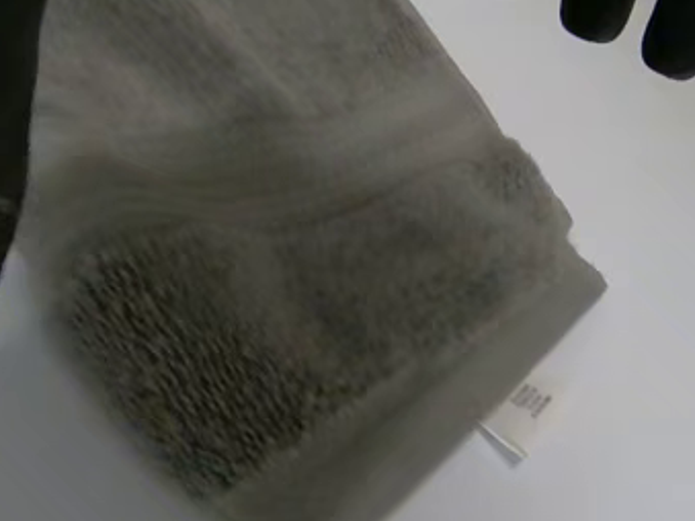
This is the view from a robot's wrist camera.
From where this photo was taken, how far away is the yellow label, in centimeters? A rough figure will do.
This image doesn't seem to have a yellow label in it.

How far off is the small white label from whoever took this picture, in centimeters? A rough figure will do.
24cm.

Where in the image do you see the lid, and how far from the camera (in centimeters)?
I can't tell, because I don't see any lid.

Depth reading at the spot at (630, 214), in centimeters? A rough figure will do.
36cm.

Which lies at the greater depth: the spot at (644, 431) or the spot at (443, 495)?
The spot at (644, 431).

